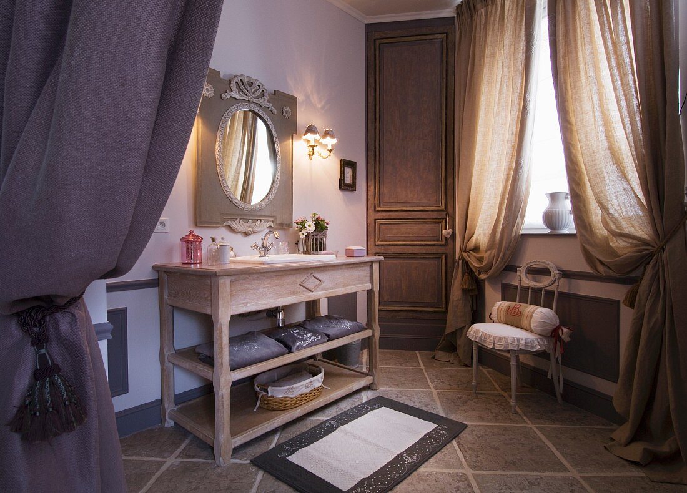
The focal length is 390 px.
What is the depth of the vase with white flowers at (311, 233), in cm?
292.0
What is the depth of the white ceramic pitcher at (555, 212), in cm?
265.6
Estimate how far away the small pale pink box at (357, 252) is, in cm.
274.4
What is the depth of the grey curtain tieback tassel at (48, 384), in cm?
69.7
